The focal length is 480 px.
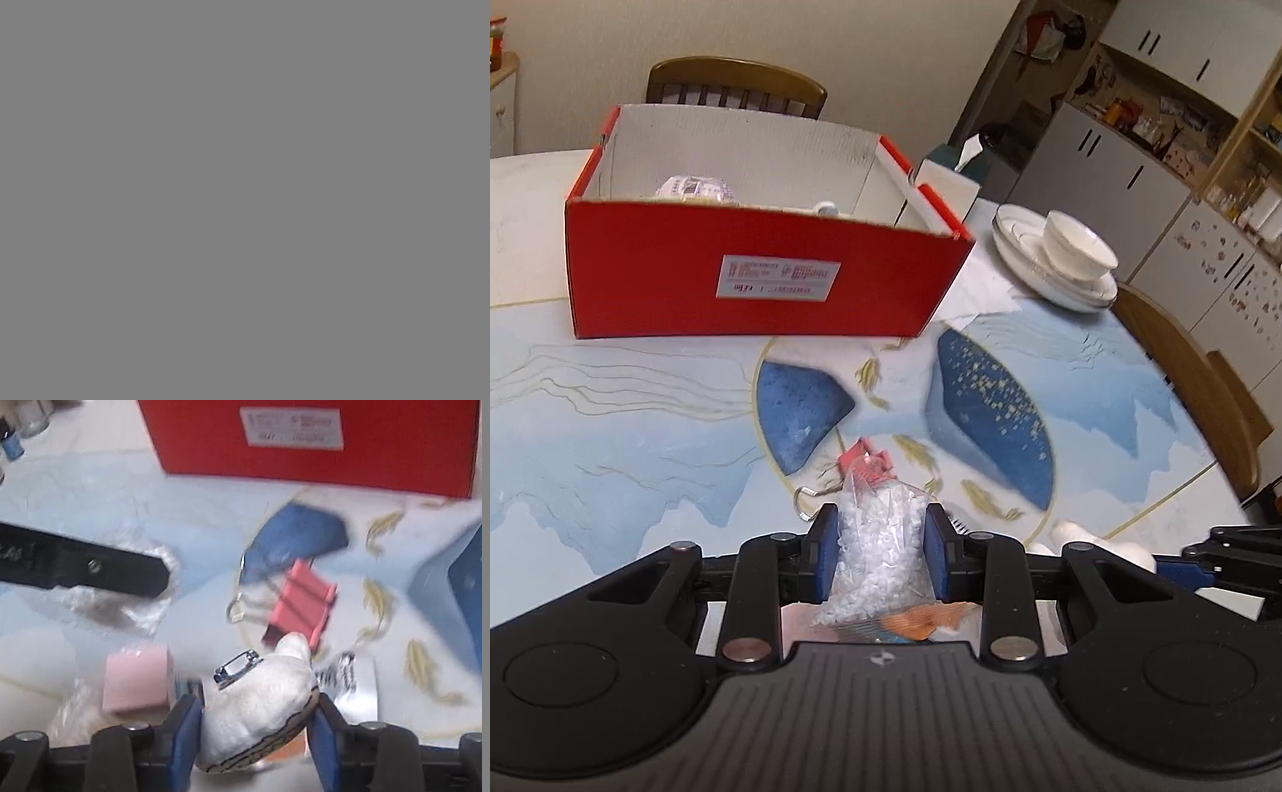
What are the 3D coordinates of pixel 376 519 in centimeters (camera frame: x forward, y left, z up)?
(35.3, -10.1, 5.7)

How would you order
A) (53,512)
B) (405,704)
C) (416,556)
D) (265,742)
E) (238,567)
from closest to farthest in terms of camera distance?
(265,742) → (405,704) → (416,556) → (238,567) → (53,512)

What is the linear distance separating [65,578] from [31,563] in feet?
0.042

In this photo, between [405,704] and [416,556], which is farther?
[416,556]

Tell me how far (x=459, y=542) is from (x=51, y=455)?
485mm

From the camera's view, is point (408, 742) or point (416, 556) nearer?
point (408, 742)

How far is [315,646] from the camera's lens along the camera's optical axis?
0.938 ft

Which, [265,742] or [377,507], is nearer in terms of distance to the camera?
[265,742]

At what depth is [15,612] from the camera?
1.236 feet

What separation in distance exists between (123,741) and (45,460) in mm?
560

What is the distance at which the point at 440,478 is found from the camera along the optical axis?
339 mm

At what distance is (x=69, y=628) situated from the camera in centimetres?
34.9

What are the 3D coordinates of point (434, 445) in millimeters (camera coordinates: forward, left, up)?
(318, -138, 108)

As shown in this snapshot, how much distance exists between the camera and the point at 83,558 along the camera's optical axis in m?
0.156

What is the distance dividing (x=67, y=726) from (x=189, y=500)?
0.227 m

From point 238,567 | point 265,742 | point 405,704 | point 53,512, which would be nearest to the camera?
point 265,742

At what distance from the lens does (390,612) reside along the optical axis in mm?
294

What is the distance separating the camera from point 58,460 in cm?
55.0

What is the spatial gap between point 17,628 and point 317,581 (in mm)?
238

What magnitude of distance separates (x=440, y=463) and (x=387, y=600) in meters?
0.117

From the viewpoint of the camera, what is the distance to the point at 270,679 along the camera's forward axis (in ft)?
0.437

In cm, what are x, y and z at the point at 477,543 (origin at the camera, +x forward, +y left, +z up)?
(31.3, -16.6, 3.7)

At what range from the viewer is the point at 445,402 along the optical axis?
28.7cm
